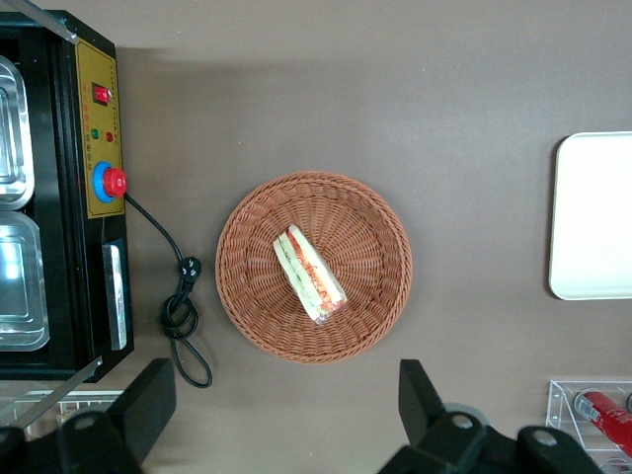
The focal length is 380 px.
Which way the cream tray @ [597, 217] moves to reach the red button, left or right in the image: left.
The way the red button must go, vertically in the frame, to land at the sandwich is down.
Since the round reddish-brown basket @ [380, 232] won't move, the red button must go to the right in the image to meet it.
